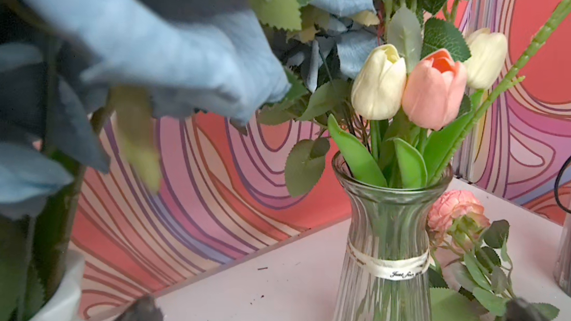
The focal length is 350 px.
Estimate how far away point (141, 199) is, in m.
0.447
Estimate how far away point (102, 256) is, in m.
0.431
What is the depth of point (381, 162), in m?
0.254
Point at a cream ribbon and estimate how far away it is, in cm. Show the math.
Location: (395, 270)
Edges: (354, 258), (428, 268)
Size in pixels = √((428 − 354)² + (268 − 258)²) = 75 px
True size ≈ 6.1 cm
Distance = focal length × true size / size in pixels = 350 × 6.1 / 75 = 28.5 cm
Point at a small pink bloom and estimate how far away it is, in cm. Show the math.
Location: (436, 79)
Edges: (407, 80), (462, 96)
Size in pixels = √((462 − 407)² + (96 − 80)²) = 57 px
True size ≈ 3.1 cm
Distance = focal length × true size / size in pixels = 350 × 3.1 / 57 = 19.0 cm
